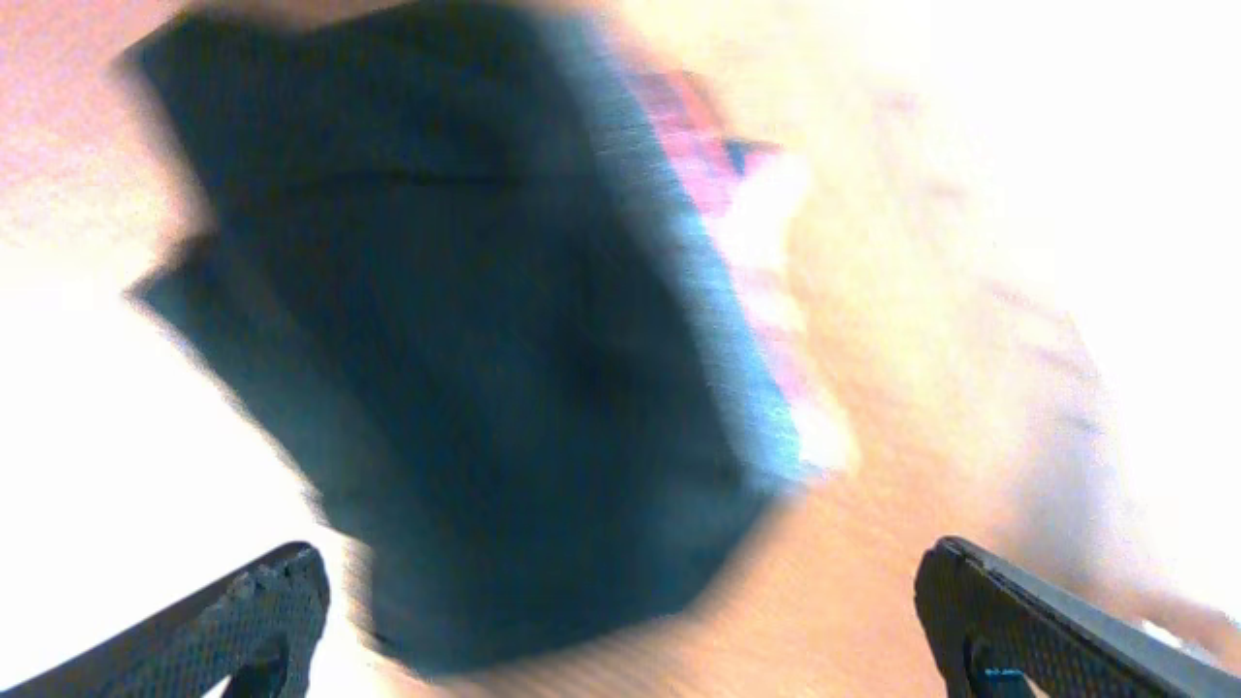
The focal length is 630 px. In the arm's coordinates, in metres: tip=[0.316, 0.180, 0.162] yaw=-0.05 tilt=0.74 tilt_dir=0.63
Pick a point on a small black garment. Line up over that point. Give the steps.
Small black garment: pixel (454, 222)
Going straight down, the gripper lands at: (391, 449)
Offset right in the image ≈ 0.019 m
Offset up in the image ≈ 0.073 m
Image right, in the arm's axes = (cos(yaw), sin(yaw)) = (cos(-0.05), sin(-0.05)) = (0.999, -0.050)
Image up, in the arm's axes = (-sin(yaw), cos(yaw)) = (0.050, 0.999)
Move = offset right · image right + offset up · image up = 0.019 · (0.999, -0.050) + 0.073 · (0.050, 0.999) = (0.023, 0.072) m
Target = tip + move = (0.316, 0.180) + (0.023, 0.072) = (0.339, 0.252) m
Length of the move = √(0.023² + 0.072²) = 0.076 m
Lined up already (within 0.02 m)? 0.076 ≥ 0.02, so no
